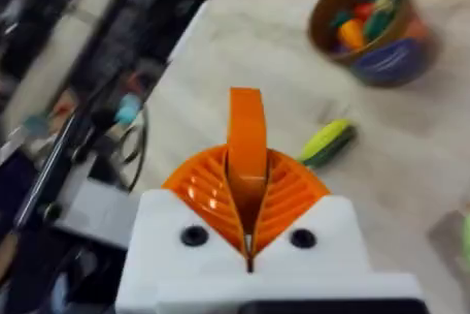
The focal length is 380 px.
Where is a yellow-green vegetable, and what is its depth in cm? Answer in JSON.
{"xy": [328, 142], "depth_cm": 50.8}
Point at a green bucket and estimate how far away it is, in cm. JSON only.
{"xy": [374, 25], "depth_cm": 44.6}
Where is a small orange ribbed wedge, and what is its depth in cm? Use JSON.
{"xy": [247, 118], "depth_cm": 18.5}
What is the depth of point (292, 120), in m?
0.607
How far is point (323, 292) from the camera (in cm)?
10.9
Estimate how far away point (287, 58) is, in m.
0.679
